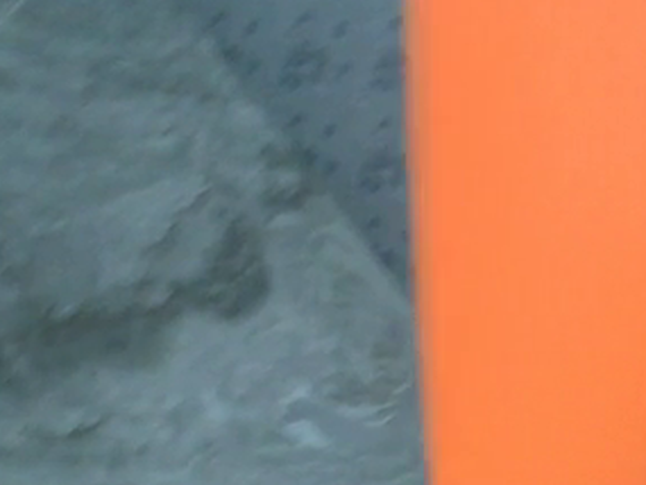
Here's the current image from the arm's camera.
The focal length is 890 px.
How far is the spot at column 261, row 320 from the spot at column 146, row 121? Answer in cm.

That's roughly 16.3 cm.

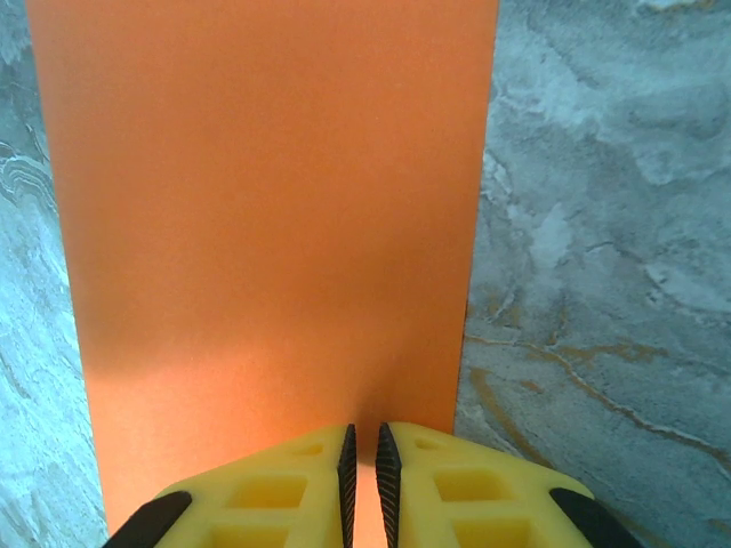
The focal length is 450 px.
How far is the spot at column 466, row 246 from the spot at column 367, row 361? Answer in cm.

That's roughly 3.1 cm.

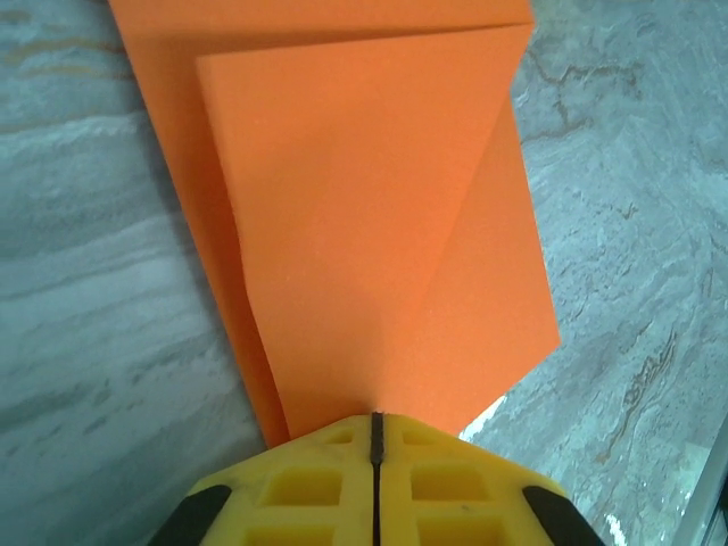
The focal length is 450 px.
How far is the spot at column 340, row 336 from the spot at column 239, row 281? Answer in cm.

That's roughly 2.2 cm.

